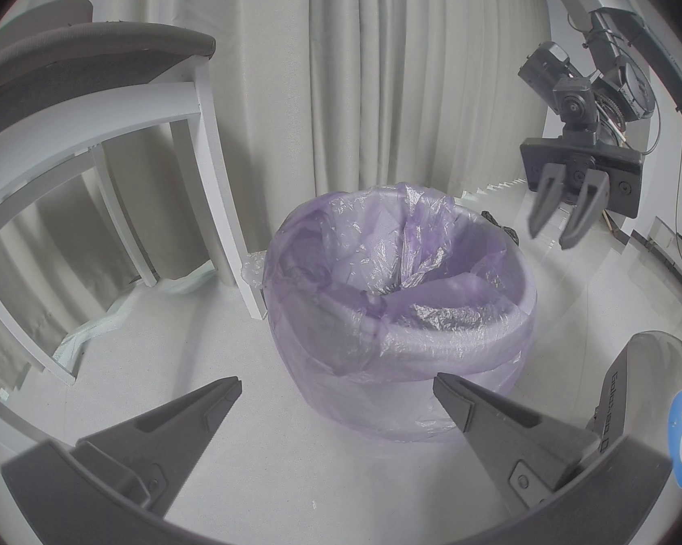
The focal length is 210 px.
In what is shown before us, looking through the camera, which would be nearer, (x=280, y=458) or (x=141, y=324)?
(x=280, y=458)

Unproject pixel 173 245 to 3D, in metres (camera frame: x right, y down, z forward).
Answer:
(-0.386, -0.063, 0.402)

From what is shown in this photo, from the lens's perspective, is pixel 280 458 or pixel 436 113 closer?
pixel 280 458

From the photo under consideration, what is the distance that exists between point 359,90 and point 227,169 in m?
0.331

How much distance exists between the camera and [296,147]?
15.10 inches

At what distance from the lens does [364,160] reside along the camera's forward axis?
18.97 inches

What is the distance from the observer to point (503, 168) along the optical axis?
1164 mm

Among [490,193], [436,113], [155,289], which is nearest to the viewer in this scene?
[155,289]

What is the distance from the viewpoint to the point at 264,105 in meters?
0.330

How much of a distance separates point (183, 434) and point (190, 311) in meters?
0.453

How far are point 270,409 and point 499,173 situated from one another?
1.728 meters

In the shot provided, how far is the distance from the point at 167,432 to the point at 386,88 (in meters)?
0.612

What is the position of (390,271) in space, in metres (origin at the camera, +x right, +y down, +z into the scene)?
(0.068, -0.002, 0.290)

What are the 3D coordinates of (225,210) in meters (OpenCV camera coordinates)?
(-0.152, -0.083, 0.251)

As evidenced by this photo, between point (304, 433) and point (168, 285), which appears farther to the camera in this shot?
point (168, 285)

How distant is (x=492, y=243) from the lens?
0.187m

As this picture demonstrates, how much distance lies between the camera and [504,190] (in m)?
1.244

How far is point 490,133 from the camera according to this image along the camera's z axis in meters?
0.854

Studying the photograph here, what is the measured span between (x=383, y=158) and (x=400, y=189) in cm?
28.5

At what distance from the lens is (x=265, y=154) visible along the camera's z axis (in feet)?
1.286

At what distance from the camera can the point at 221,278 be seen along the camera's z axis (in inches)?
17.02

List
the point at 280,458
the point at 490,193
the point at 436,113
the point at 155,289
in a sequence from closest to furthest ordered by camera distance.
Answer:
the point at 280,458 → the point at 155,289 → the point at 436,113 → the point at 490,193

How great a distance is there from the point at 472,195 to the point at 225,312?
4.347 ft
